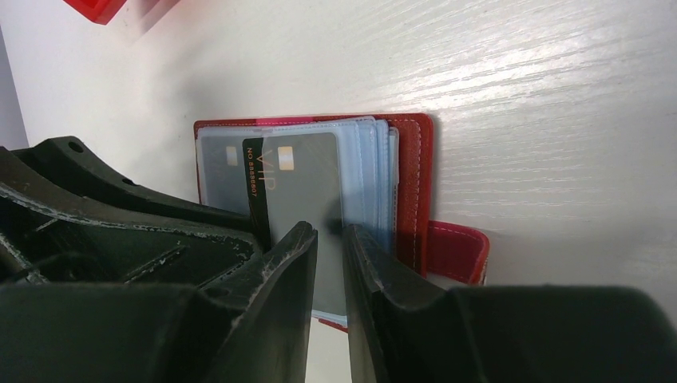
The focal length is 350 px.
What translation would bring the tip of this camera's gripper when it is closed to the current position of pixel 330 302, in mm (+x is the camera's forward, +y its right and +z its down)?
(14, 0, 35)

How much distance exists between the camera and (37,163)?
164 millimetres

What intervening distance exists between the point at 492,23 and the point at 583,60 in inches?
1.14

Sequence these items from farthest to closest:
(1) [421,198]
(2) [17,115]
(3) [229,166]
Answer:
(2) [17,115], (3) [229,166], (1) [421,198]

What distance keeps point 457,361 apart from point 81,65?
1.398ft

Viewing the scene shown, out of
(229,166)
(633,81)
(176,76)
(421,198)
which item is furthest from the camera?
(176,76)

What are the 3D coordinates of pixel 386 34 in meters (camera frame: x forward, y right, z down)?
(0.134, 0.020, -0.061)

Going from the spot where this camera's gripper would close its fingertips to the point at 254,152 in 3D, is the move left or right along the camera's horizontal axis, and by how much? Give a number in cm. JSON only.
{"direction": "left", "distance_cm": 3.9}

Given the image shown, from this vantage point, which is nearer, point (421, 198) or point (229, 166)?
point (421, 198)

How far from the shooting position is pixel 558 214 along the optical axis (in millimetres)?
108

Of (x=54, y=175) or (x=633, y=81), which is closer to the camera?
(x=633, y=81)

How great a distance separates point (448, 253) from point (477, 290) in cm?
10.0

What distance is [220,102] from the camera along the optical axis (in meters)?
0.206

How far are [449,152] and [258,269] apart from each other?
0.079m

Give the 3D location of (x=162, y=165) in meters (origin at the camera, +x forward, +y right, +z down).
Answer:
(0.265, -0.134, -0.019)

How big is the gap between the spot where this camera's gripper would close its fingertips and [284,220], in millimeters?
30

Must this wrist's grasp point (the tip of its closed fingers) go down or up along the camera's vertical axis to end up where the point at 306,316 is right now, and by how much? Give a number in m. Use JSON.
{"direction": "down", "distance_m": 0.029}

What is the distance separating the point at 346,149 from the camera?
5.64 inches

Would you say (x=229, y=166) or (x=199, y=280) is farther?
(x=229, y=166)

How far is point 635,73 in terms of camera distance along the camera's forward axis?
9.1 centimetres

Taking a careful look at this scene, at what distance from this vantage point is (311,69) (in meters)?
0.160

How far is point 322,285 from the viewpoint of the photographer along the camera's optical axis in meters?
0.164

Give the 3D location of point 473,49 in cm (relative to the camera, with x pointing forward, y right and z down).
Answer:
(11.5, 4.6, -4.8)

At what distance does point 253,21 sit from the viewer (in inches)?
7.04

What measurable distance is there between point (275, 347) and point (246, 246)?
4.18 inches

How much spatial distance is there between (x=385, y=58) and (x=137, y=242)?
134mm

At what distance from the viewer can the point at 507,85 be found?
0.363 feet
